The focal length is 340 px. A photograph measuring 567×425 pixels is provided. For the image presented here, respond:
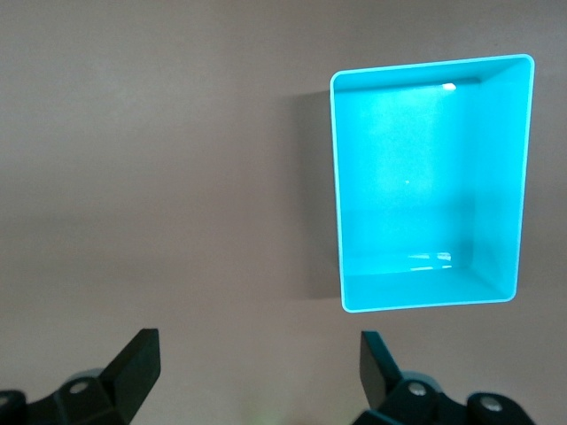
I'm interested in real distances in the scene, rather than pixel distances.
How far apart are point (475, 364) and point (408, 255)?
248 mm

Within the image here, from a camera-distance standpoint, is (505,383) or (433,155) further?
(505,383)

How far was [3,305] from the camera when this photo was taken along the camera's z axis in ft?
1.984

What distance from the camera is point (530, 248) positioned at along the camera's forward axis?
1.827 ft

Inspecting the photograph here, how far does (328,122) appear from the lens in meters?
0.520

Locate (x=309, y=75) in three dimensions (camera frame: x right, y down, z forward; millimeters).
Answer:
(35, -204, 505)

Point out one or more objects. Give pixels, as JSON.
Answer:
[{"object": "bin", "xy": [341, 176]}]

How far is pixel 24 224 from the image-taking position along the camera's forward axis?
0.569 metres

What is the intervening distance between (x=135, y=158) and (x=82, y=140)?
0.282 ft

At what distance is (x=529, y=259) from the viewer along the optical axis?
0.562 m

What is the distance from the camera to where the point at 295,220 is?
1.825 feet

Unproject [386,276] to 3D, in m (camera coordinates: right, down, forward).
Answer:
(0.166, 0.103, 0.562)

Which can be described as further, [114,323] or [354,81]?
[114,323]

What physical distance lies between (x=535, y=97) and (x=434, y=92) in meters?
0.150

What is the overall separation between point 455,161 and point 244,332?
0.452m

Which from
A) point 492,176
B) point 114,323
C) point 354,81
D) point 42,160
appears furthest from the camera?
point 114,323

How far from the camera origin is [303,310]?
1.947 ft

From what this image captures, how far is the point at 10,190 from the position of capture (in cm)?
55.6
